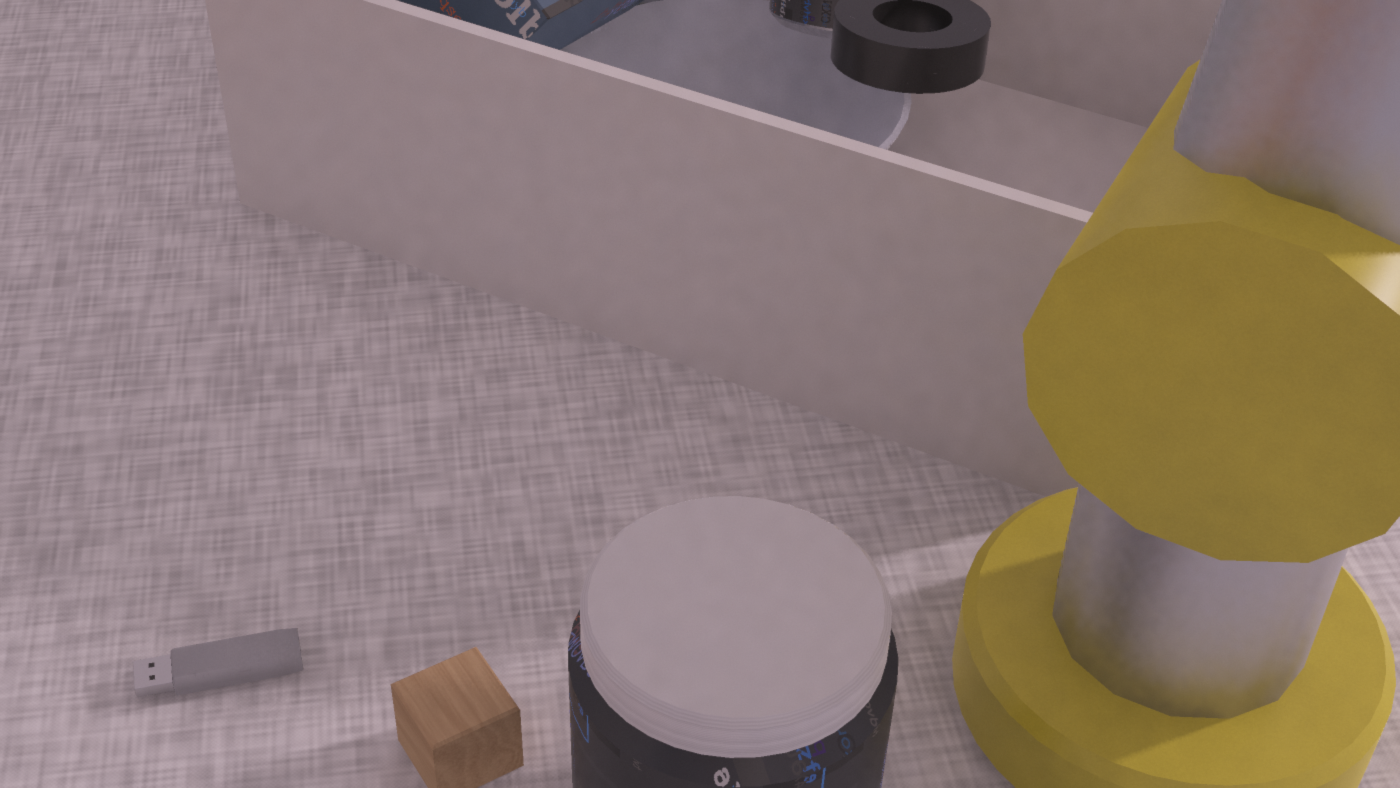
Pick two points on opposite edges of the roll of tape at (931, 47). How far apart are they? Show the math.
True size ≈ 6.1 cm
Edge pixels: (831, 47), (987, 47)
Size in the image = 987 - 831 = 156 px
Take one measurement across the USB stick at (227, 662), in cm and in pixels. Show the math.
True size ≈ 5.2 cm
Edge pixels: (134, 679), (300, 649)
Size in the image = √((300 - 134)² + (679 - 649)²) = 169 px
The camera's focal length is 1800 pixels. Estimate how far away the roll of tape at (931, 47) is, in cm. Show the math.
Depth = focal length · true size / size in the image = 1800 · 6.1 / 156 = 70.4 cm
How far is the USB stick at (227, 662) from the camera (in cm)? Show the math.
Depth = focal length · true size / size in the image = 1800 · 5.2 / 169 = 55.4 cm
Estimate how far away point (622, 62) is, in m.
0.823
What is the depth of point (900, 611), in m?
0.610
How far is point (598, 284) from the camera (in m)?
0.701
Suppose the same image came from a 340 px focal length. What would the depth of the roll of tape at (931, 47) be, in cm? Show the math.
Depth = focal length · true size / size in the image = 340 · 6.1 / 156 = 13.3 cm
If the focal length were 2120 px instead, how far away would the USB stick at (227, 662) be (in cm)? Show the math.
Depth = focal length · true size / size in the image = 2120 · 5.2 / 169 = 65.2 cm
